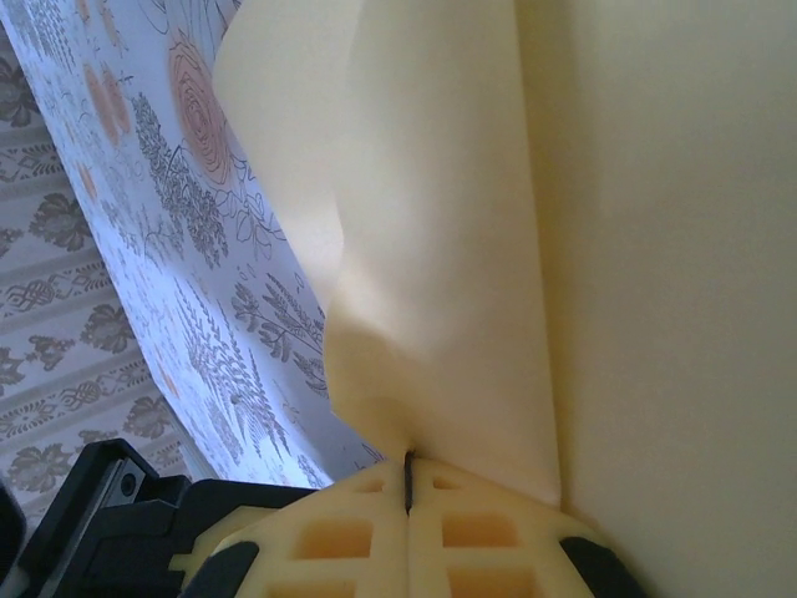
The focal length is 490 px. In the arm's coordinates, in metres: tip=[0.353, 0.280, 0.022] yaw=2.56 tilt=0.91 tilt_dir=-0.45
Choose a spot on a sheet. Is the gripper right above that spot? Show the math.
Sheet: pixel (436, 249)
Where the gripper would land: (447, 457)
Gap right in the image ≈ 0.001 m
Gap up in the image ≈ 0.048 m
Image right, in the arm's axes = (cos(yaw), sin(yaw)) = (cos(2.56), sin(2.56)) = (-0.836, 0.549)
Image up, in the arm's axes = (-sin(yaw), cos(yaw)) = (-0.549, -0.836)
Move = gap right × image right + gap up × image up = 0.001 × (-0.836, 0.549) + 0.048 × (-0.549, -0.836) = (-0.027, -0.040) m
Goal = tip + move = (0.353, 0.280) + (-0.027, -0.040) = (0.326, 0.240) m
Distance to move = √((-0.027)² + (-0.040)²) = 0.048 m
Lined up (within 0.02 m)? 0.048 ≥ 0.02, so no
